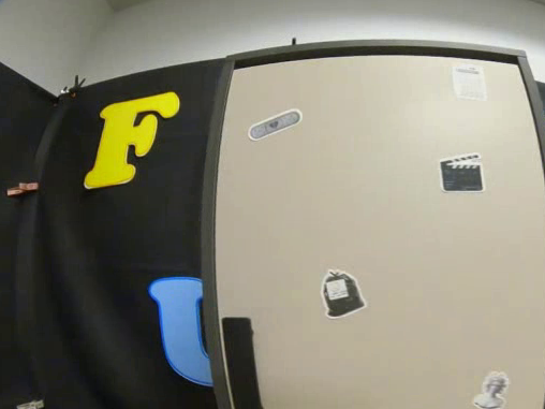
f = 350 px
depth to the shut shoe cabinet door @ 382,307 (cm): 32
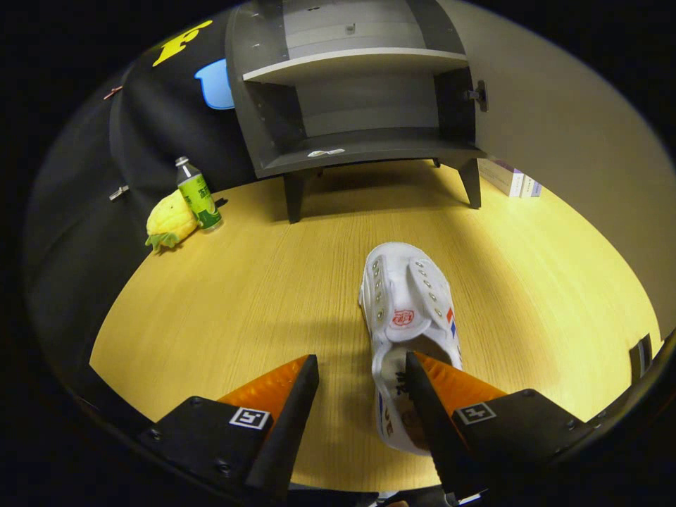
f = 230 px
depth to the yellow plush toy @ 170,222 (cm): 44
